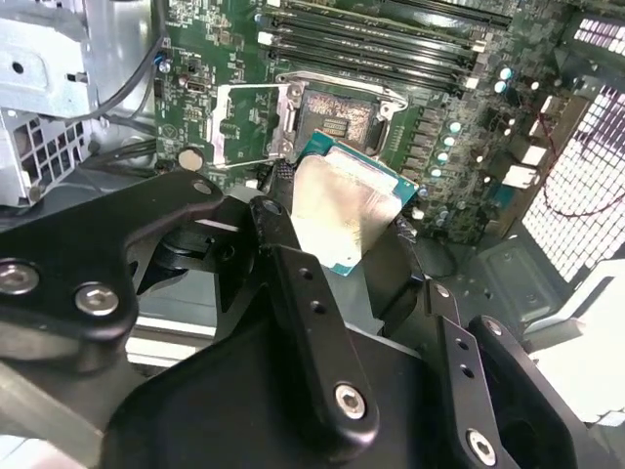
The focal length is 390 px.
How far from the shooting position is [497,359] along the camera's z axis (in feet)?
0.336

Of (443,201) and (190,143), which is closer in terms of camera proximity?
(190,143)

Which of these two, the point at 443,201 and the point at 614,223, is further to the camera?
the point at 443,201

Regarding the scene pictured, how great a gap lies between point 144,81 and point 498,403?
320 mm

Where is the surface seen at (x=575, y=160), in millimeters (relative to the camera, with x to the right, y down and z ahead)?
(184, -50, 266)

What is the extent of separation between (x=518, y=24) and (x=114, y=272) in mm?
307

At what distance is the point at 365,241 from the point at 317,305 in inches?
3.09

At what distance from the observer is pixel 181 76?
28.5cm

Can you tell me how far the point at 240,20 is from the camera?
0.880ft

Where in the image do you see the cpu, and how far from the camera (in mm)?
[344,200], 144 mm

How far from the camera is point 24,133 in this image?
0.829 feet

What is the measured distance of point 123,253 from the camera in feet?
0.234

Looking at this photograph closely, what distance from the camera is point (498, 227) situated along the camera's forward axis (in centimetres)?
33.5

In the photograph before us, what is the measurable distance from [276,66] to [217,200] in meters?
0.215

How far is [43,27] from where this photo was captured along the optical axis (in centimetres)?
20.0

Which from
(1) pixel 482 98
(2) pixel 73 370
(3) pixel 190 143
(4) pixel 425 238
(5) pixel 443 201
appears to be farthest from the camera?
(4) pixel 425 238

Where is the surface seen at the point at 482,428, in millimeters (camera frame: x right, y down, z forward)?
(31, 36, 70)

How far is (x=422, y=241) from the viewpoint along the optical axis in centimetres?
37.0
